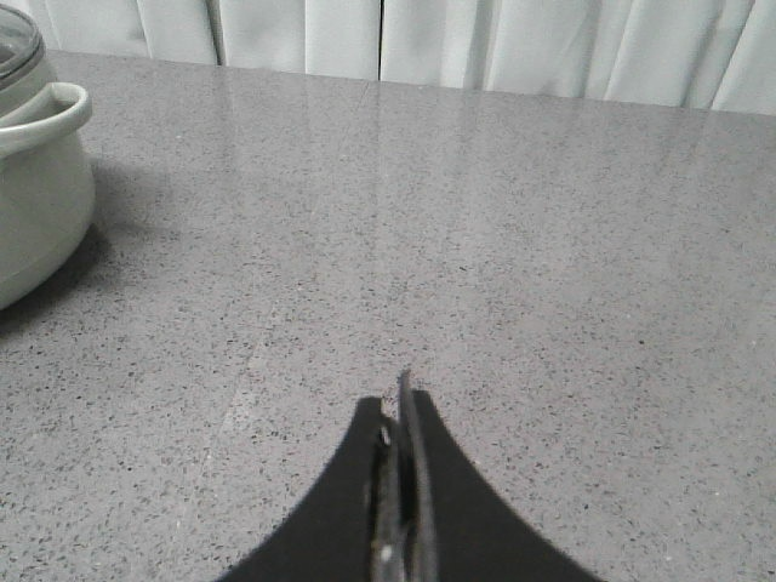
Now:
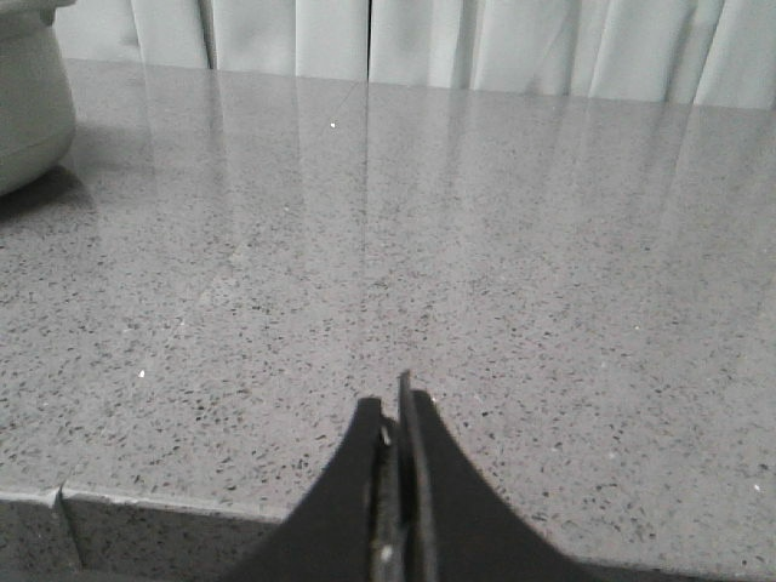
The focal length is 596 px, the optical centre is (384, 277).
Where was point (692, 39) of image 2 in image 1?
[716, 42]
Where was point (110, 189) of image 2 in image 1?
[133, 264]
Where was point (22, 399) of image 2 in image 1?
[78, 556]
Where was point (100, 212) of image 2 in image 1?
[125, 300]
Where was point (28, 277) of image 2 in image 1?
[67, 394]
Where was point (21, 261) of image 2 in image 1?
[58, 372]
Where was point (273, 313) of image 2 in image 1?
[289, 440]
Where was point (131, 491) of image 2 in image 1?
out of view
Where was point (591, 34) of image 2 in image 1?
[610, 37]
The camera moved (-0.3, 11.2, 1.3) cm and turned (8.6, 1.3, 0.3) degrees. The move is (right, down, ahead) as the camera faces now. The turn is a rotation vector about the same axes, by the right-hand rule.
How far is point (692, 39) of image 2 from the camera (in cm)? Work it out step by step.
In image 1: (716, 42)
Lens distortion: small
Corrected for the turn = (716, 42) rotated by (-8.6, -1.3, -0.3) degrees = (683, 141)
Disparity in y = 141 - 39 = 102 px
Pixels from centre = 141 - 277 = -136 px
Depth = (focal length * move down - pixels from centre * move ahead) / disparity = (596 * 11.2 - (-136) * 1.3) / 102 = (6675.2 - (-176.8)) / 102 = 6852 / 102 = 67.2 cm
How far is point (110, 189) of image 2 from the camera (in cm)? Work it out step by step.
In image 1: (133, 264)
Lens distortion: small
Corrected for the turn = (133, 264) rotated by (-8.6, -1.3, -0.3) degrees = (115, 356)
Disparity in y = 356 - 189 = 167 px
Pixels from centre = 356 - 277 = 79 px
Depth = (focal length * move down - pixels from centre * move ahead) / disparity = (596 * 11.2 - 79 * 1.3) / 167 = (6675.2 - 102.7) / 167 = 6572.5 / 167 = 39.4 cm
